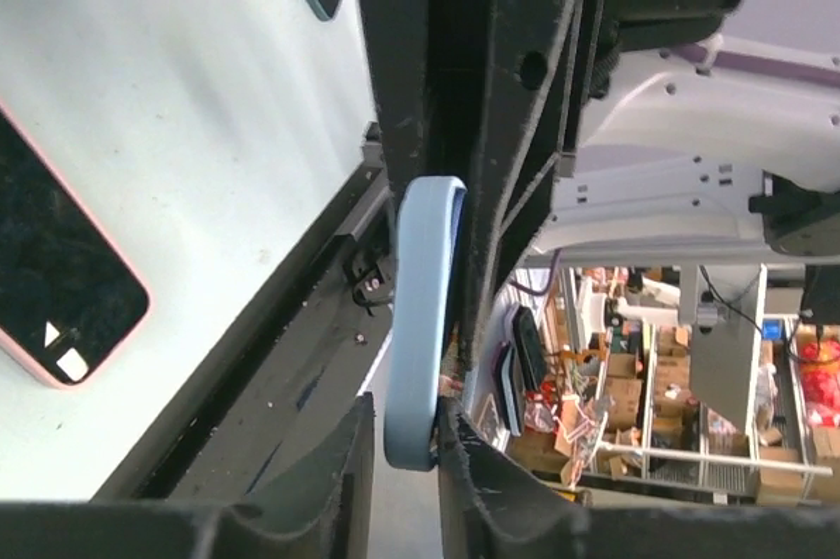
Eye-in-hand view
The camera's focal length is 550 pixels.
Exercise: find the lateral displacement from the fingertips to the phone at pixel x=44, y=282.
17.7 centimetres to the left.
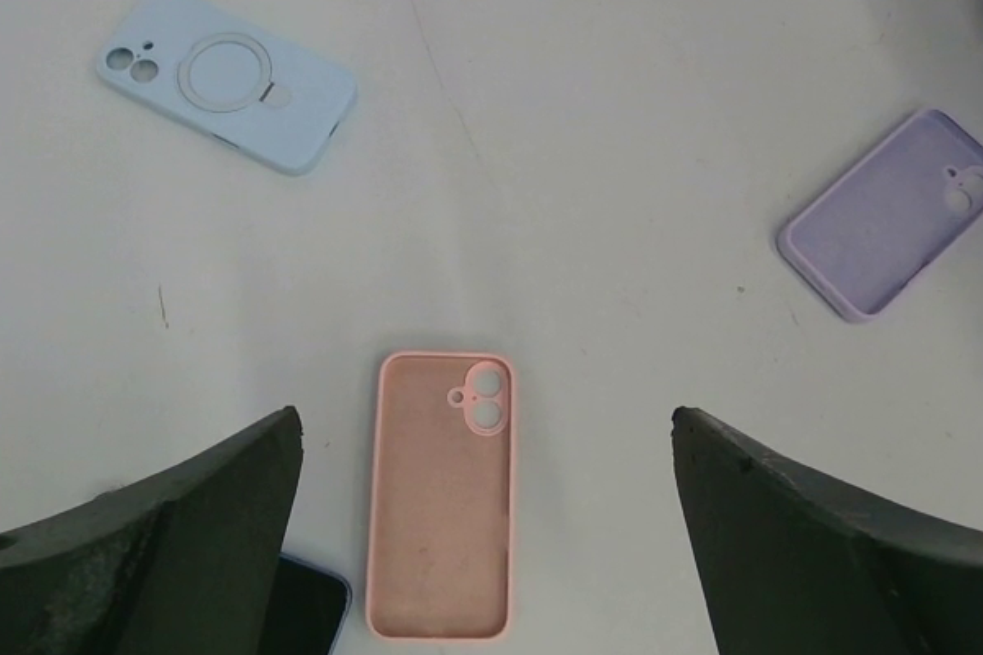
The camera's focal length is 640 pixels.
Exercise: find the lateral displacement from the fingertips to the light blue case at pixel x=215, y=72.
16.6 centimetres to the left.
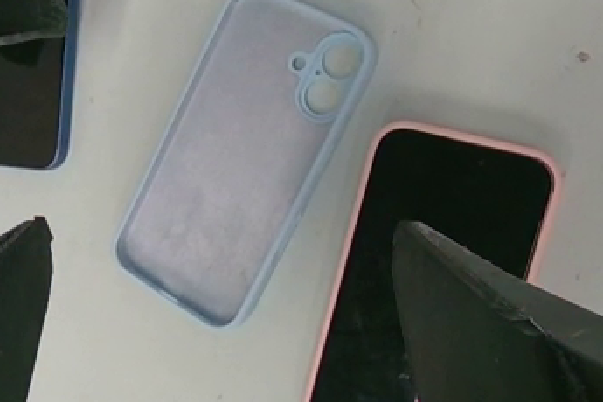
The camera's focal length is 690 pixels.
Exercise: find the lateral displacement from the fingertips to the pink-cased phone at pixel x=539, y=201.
12.2 centimetres to the right.
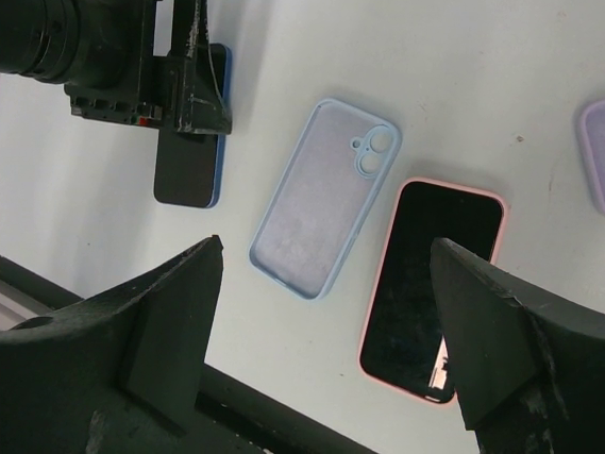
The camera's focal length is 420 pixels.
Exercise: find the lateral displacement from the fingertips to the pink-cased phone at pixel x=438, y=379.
7.6 centimetres to the right.
